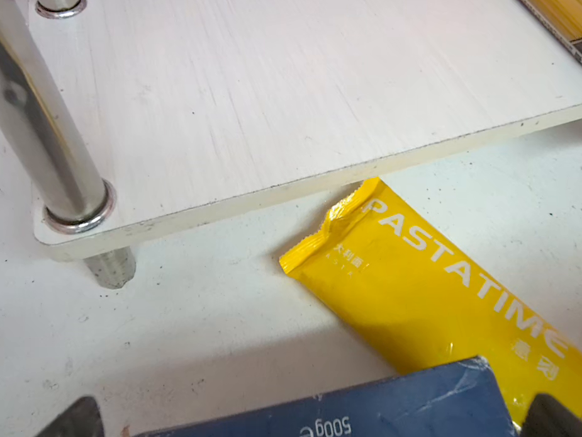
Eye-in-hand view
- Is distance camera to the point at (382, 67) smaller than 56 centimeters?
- yes
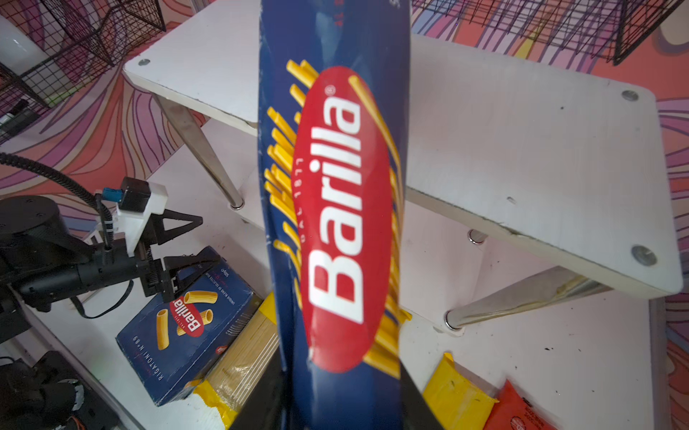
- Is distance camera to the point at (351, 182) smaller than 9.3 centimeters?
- yes
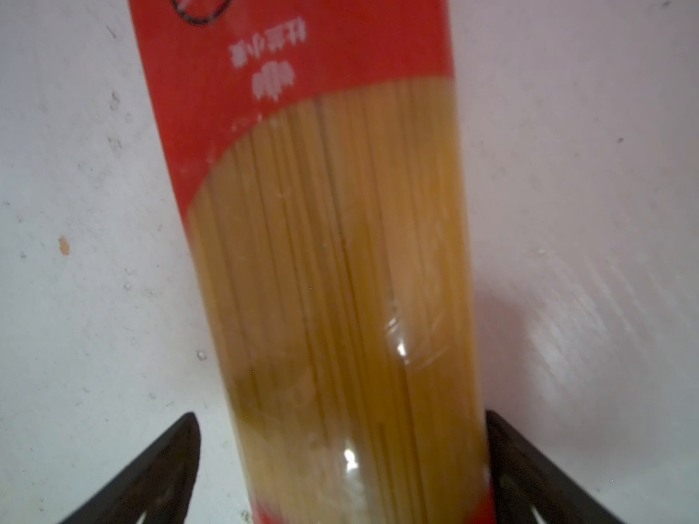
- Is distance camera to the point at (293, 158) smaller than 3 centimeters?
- no
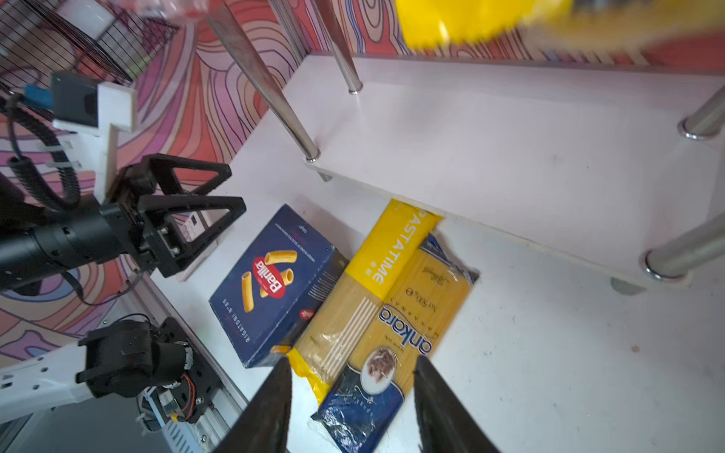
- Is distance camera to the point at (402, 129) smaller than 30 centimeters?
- no
